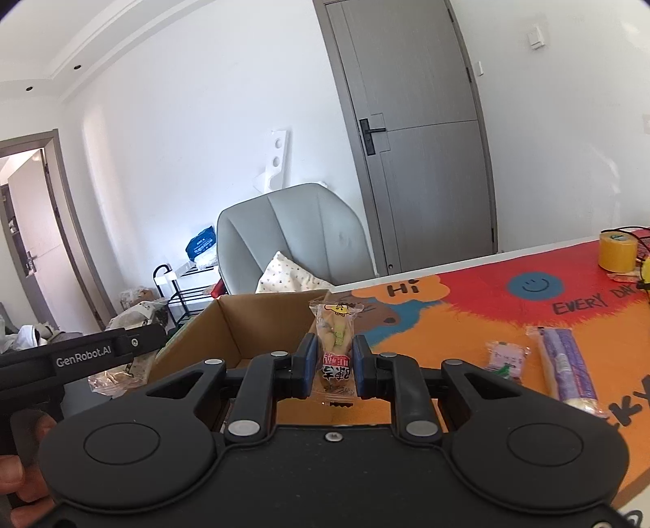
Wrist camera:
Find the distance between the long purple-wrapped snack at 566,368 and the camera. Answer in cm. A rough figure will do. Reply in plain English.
About 20 cm.
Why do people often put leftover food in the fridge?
Keeping it cold slows spoilage so it stays safe to eat for longer.
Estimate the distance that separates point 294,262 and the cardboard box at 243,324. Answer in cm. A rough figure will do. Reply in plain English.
About 61 cm.
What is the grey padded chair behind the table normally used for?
It is normally used for sitting on.
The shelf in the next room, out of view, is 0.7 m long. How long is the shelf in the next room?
0.7 m
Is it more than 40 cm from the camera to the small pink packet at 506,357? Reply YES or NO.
NO
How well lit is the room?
Brightly and clearly lit
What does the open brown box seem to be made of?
It seems to be made of cardboard.
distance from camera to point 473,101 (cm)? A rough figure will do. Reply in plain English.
Roughly 154 cm from the viewpoint.
